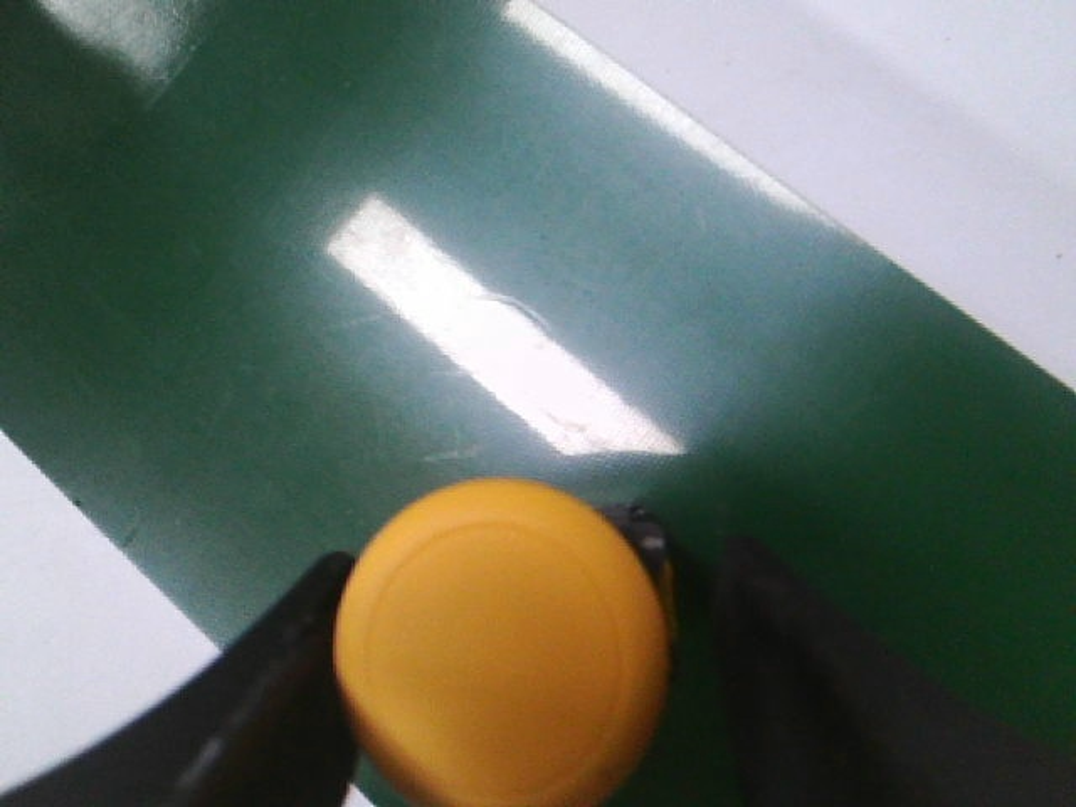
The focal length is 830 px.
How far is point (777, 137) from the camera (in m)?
0.242
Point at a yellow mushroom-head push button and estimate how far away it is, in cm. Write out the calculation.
Pixel: (501, 643)
Opposite edges: (335, 643), (666, 643)
Span in the image = 666 - 335 = 331 px
Actual span ≈ 3.7 cm
Depth = focal length · actual span / span in the image = 830 · 3.7 / 331 = 9.3 cm
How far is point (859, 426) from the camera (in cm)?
16.1
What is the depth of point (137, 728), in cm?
7.3
